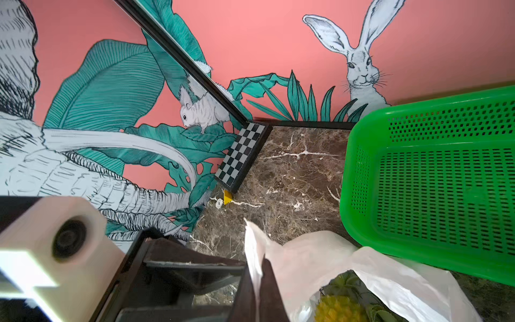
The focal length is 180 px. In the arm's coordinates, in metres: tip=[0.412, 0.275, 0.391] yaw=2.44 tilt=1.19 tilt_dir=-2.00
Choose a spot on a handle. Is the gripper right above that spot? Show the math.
Handle: pixel (252, 250)
Spot straight below the gripper: (365, 299)
Error right in the picture ≈ 0.002 m
Error up in the picture ≈ 0.007 m
Picture right, in the arm's axes = (cos(yaw), sin(yaw)) = (cos(2.44), sin(2.44)) = (-0.764, 0.645)
Picture up, in the arm's axes = (-sin(yaw), cos(yaw)) = (-0.645, -0.764)
Move = error right × picture right + error up × picture up = 0.002 × (-0.764, 0.645) + 0.007 × (-0.645, -0.764) = (-0.006, -0.004) m
Goal = tip + move = (0.412, 0.275) + (-0.006, -0.004) = (0.406, 0.271) m
Length of the move = √((-0.006)² + (-0.004)²) = 0.007 m
Lined up (within 0.02 m)? 0.007 < 0.02, so yes
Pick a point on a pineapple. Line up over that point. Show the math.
Pineapple: pixel (340, 307)
Spot straight below the gripper: (365, 299)
Error right in the picture ≈ -0.034 m
Error up in the picture ≈ -0.011 m
Picture right, in the arm's axes = (cos(yaw), sin(yaw)) = (cos(2.44), sin(2.44)) = (-0.764, 0.645)
Picture up, in the arm's axes = (-sin(yaw), cos(yaw)) = (-0.645, -0.764)
Move = error right × picture right + error up × picture up = -0.034 × (-0.764, 0.645) + (-0.011) × (-0.645, -0.764) = (0.033, -0.014) m
Goal = tip + move = (0.412, 0.275) + (0.033, -0.014) = (0.445, 0.261) m
Length of the move = √(0.033² + (-0.014)²) = 0.036 m
Lined up before moving (within 0.02 m)? 0.036 ≥ 0.02, so no
